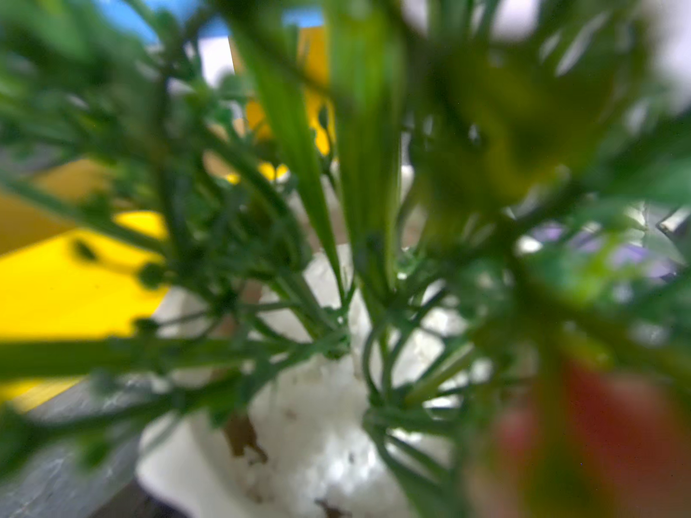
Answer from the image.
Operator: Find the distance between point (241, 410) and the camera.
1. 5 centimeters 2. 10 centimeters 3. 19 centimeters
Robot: 2
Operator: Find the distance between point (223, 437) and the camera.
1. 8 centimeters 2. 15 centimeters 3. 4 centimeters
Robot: 1
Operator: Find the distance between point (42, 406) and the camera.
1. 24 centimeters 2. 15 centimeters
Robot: 2
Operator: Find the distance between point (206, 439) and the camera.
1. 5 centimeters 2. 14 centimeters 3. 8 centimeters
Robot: 3
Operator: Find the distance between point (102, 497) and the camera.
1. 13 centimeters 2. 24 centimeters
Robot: 1
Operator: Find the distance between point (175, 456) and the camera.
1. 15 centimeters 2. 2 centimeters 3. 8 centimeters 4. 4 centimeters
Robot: 3
